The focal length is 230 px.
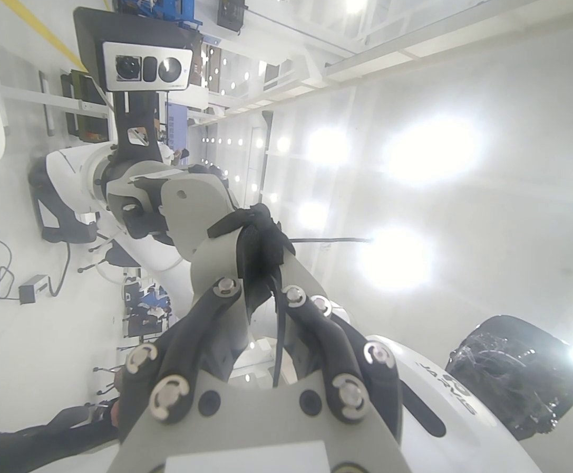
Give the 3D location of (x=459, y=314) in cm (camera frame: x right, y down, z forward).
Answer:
(294.1, 134.9, 436.4)

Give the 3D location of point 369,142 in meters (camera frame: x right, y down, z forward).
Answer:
(1.698, -1.972, 5.093)

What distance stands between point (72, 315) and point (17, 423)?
100.3 cm

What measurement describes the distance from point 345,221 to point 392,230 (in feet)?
3.27

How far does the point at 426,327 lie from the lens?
4.65 meters

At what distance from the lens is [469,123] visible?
4.18 metres

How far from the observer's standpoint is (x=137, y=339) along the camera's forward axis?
4.41 m

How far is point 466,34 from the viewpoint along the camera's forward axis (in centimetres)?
405.3

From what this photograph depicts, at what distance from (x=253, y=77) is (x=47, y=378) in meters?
7.56

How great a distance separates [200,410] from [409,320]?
18.210 feet

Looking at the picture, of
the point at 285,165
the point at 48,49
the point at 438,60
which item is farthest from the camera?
the point at 285,165

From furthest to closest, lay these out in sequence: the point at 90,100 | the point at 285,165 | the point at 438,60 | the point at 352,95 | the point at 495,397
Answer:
the point at 285,165
the point at 352,95
the point at 438,60
the point at 90,100
the point at 495,397

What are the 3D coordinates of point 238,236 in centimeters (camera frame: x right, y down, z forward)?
(-2.5, 0.0, 11.6)

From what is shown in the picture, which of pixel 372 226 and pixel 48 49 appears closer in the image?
pixel 48 49

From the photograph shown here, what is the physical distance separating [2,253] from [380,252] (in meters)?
5.22

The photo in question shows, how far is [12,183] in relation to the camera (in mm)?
1329

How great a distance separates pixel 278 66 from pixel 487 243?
20.128 ft

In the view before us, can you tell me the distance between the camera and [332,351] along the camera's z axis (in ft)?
0.24

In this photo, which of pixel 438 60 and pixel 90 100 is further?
pixel 438 60

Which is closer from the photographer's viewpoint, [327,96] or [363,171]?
[363,171]

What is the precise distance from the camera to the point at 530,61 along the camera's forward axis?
376.3 centimetres

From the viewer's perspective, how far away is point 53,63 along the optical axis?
6.124 ft

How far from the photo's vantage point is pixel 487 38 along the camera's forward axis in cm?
405.0
